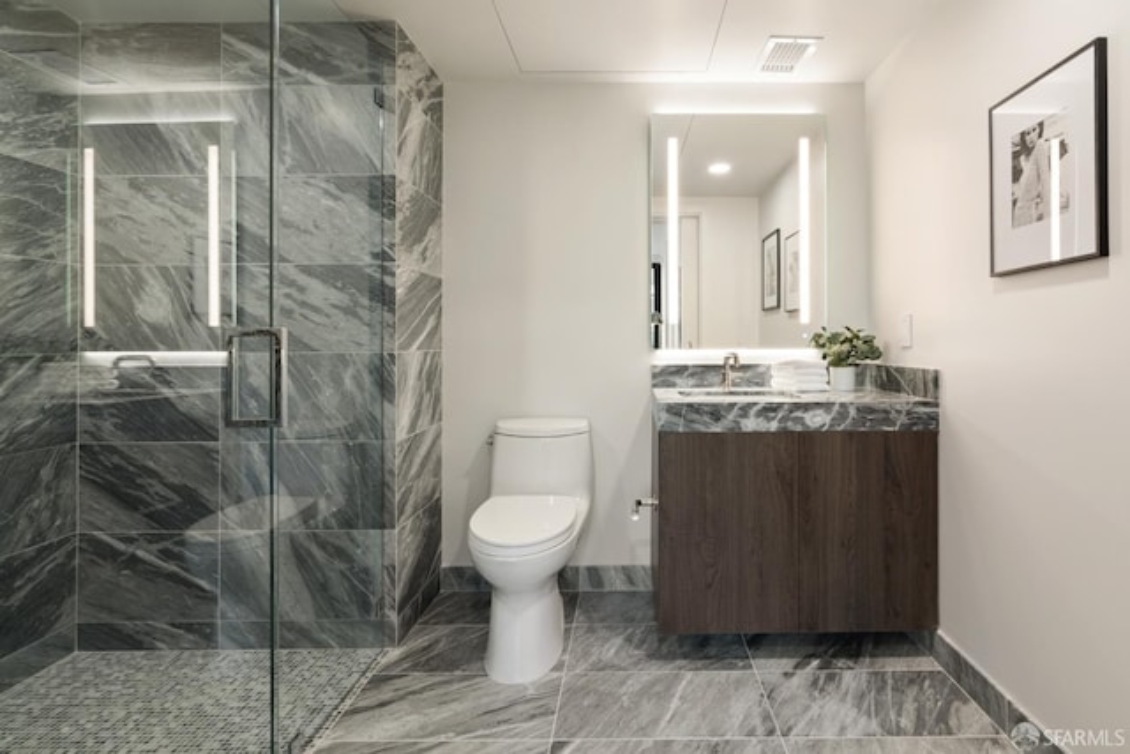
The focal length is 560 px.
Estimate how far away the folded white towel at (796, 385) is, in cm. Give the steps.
Endpoints: (770, 384), (829, 387)
Real span: about 24.1 cm
Apparent span = sqrt((829 - 770)^2 + (387 - 384)^2) = 59 px
Depth = focal length * real span / apparent span = 560 * 24.1 / 59 = 228.7 cm
